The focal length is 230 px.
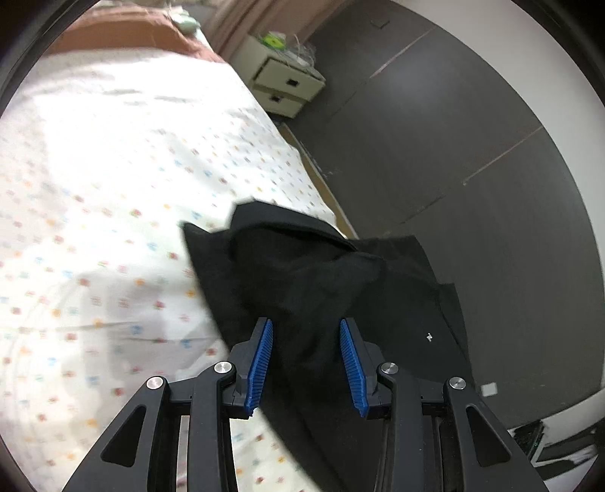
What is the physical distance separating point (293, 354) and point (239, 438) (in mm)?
106

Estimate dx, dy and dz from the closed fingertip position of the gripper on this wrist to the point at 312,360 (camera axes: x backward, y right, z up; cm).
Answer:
(0.8, 0.5, -2.0)

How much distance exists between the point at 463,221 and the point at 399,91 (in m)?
0.67

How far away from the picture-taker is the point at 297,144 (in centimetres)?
125.5

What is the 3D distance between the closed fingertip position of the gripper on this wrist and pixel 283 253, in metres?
0.04

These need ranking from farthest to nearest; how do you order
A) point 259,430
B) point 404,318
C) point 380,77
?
point 380,77 → point 404,318 → point 259,430

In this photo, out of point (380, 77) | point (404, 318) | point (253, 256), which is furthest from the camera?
point (380, 77)

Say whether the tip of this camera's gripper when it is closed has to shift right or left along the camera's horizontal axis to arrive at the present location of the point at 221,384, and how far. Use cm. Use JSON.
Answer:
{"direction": "left", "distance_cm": 2.7}

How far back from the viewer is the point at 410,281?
0.743ft

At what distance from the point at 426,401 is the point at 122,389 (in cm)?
18.5

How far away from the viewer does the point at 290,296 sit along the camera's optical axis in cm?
12.9

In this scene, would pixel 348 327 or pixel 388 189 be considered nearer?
pixel 348 327

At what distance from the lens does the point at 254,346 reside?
3.42 inches

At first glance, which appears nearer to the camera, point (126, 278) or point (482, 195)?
point (126, 278)

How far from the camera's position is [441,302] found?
24.3cm

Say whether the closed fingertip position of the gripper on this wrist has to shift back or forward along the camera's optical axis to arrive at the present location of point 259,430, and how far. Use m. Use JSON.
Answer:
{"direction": "forward", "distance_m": 0.029}

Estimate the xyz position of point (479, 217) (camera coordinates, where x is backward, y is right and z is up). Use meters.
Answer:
(-0.760, 0.737, 0.190)

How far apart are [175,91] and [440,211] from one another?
1.02m

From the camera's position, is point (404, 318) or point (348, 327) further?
point (404, 318)

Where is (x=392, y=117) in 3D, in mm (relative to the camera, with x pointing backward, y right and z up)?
(-886, 419, 688)

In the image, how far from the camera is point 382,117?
36.10 inches

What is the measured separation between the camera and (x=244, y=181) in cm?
27.3

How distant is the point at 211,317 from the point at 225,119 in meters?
0.30

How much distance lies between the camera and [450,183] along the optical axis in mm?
811

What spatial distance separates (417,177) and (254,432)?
3.502ft

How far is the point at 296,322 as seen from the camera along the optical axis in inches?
4.88

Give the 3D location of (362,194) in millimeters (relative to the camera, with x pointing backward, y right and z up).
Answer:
(-1107, 292, 341)
